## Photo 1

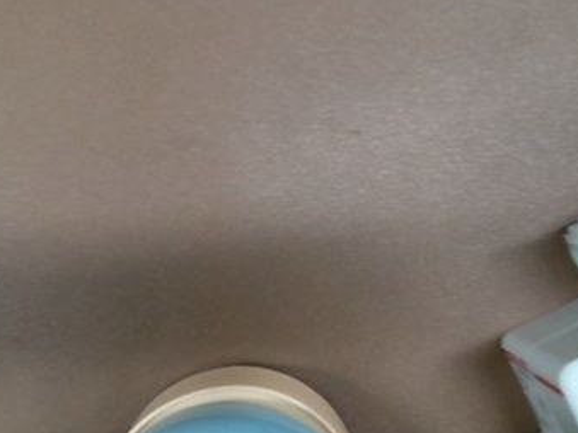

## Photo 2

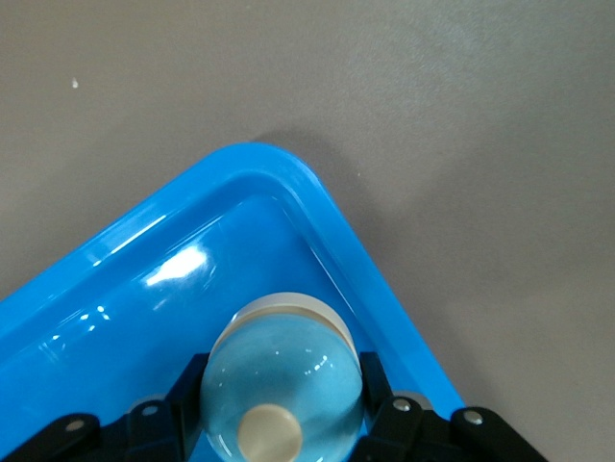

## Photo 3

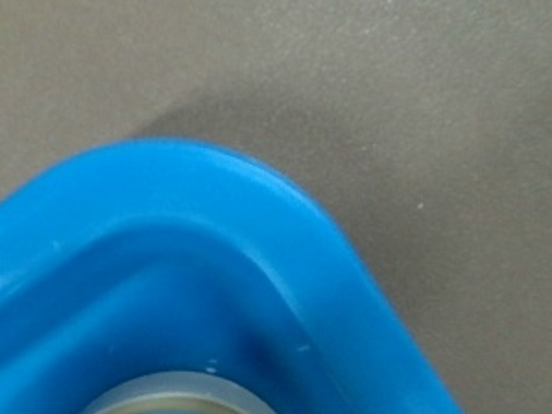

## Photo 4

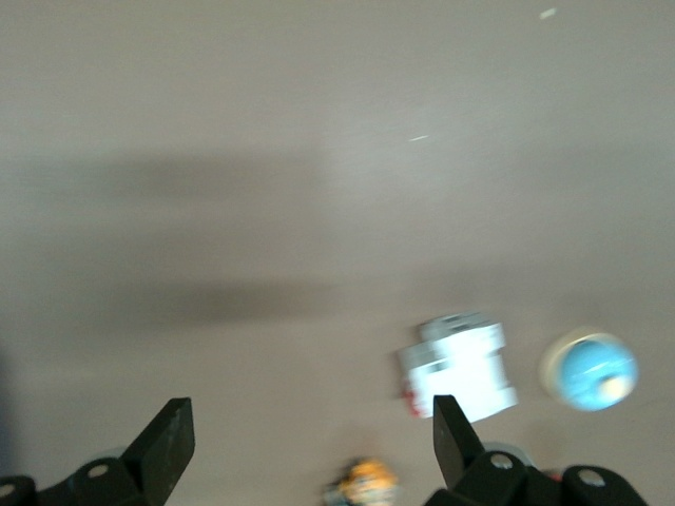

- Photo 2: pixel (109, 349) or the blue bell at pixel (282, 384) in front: The blue bell at pixel (282, 384)
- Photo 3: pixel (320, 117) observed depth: 14.8 cm
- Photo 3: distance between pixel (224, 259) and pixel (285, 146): 3.2 cm
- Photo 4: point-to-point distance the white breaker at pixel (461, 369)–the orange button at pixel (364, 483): 12.6 cm
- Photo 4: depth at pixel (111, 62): 27.0 cm
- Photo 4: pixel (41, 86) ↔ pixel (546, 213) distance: 37.7 cm
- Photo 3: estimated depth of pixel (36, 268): 11.4 cm
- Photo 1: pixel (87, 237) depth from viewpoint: 15.0 cm
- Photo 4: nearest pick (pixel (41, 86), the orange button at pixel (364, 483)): Pixel (41, 86)
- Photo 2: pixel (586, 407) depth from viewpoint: 20.9 cm
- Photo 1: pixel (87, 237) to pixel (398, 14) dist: 8.6 cm
